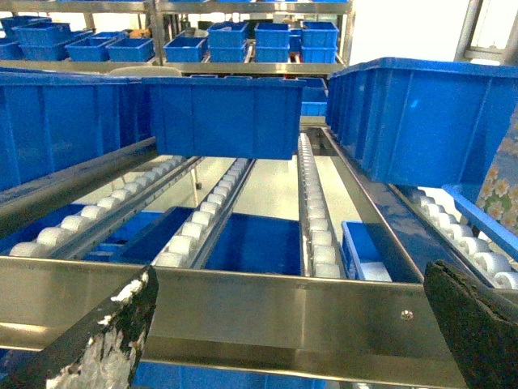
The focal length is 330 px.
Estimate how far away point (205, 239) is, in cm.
38.2
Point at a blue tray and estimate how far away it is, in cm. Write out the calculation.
Pixel: (207, 117)
Opposite edges: (152, 114), (299, 119)
Span in pixels = sqrt((299 - 152)**2 + (119 - 114)**2) = 147 px
Actual span ~ 33.0 cm
Depth = focal length * actual span / span in pixels = 330 * 33.0 / 147 = 74.1 cm
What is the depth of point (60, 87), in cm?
50.3
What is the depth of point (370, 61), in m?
0.49
